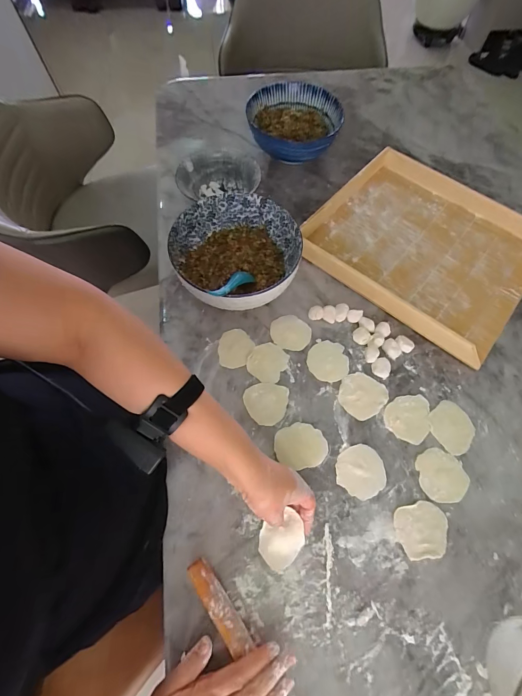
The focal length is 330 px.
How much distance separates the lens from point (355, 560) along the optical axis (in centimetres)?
43.0

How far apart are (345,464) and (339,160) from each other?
0.657m

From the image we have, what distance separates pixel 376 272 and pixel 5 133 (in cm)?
104.6

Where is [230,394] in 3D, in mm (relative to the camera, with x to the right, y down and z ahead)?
(-48, 73, 521)

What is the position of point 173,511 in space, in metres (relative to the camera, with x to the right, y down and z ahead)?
(-0.119, 0.223, 0.454)

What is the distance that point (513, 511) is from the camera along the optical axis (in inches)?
17.79

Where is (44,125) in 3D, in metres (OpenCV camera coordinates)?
(-0.579, -0.598, 0.888)

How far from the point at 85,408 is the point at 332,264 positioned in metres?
0.447

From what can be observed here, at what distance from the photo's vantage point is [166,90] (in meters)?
0.803

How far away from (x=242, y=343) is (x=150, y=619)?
1.456 feet

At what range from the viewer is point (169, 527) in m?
0.446

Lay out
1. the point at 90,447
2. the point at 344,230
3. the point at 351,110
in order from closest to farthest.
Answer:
the point at 90,447 < the point at 344,230 < the point at 351,110

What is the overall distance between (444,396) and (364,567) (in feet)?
0.922

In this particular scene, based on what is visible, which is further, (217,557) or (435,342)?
(435,342)

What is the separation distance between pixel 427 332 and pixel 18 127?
3.733 feet

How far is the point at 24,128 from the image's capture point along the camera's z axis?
2.923 feet

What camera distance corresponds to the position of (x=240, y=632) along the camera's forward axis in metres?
0.382

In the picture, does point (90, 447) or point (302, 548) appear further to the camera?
point (302, 548)

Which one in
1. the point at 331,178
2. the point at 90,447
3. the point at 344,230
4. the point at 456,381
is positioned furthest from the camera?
the point at 331,178

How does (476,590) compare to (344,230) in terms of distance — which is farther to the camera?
(344,230)

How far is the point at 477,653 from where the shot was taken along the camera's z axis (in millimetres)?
390

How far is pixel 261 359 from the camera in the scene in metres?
0.545

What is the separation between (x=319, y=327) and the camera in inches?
22.48
